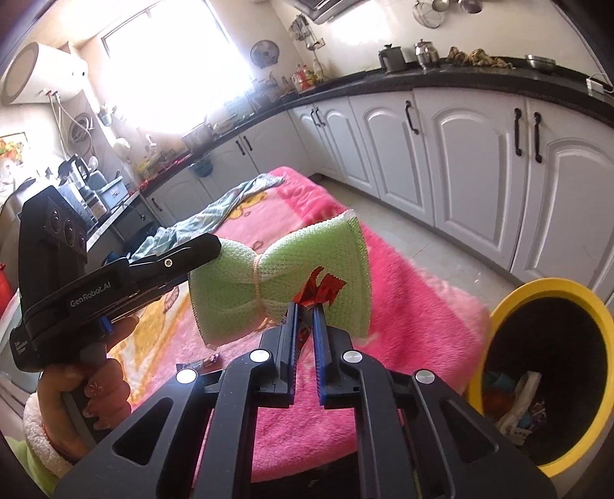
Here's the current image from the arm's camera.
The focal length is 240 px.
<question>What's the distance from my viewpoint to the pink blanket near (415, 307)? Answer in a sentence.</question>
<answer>The pink blanket near (415, 307) sits about 232 millimetres away.</answer>
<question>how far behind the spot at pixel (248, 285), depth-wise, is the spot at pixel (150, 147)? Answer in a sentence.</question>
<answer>My estimate is 1275 millimetres.</answer>
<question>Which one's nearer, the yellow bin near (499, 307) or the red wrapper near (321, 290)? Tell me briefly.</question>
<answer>Should be the red wrapper.</answer>
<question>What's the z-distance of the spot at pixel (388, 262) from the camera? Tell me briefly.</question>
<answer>289 millimetres.</answer>
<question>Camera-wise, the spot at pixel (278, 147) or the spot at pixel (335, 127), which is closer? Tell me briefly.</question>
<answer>The spot at pixel (335, 127), it seems.</answer>
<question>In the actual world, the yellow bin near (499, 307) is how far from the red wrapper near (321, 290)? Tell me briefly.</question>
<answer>Just about 263 millimetres.</answer>
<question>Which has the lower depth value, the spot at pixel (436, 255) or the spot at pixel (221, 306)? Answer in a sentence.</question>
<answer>Pretty sure it's the spot at pixel (221, 306).</answer>
